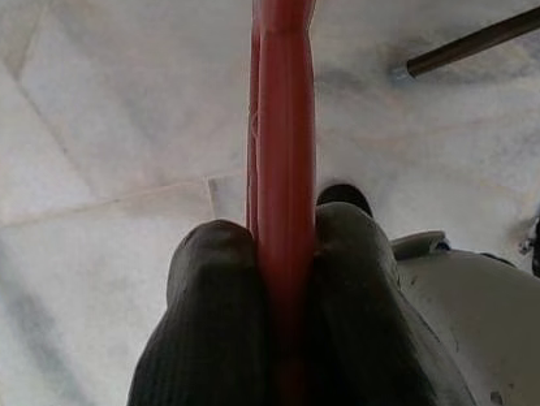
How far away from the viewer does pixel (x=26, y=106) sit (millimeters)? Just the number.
648

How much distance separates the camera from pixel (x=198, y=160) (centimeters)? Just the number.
64.1

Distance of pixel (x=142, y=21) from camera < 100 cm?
Yes

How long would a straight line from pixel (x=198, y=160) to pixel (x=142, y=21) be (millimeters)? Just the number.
183

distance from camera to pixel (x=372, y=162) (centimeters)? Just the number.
63.0

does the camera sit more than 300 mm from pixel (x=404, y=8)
Yes

